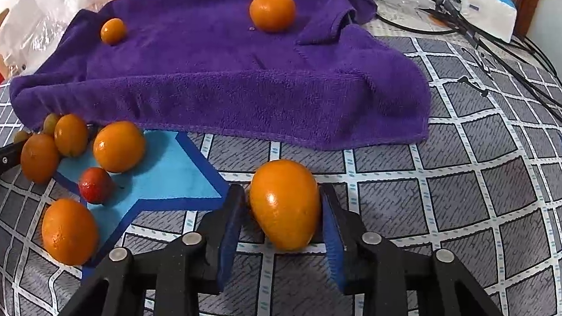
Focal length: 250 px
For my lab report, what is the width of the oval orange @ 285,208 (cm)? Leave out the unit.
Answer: 3.0
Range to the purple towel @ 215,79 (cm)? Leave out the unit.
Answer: 13.2
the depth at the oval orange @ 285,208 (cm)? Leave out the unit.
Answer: 9.7
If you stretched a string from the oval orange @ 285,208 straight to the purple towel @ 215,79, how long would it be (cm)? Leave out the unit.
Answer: 7.8
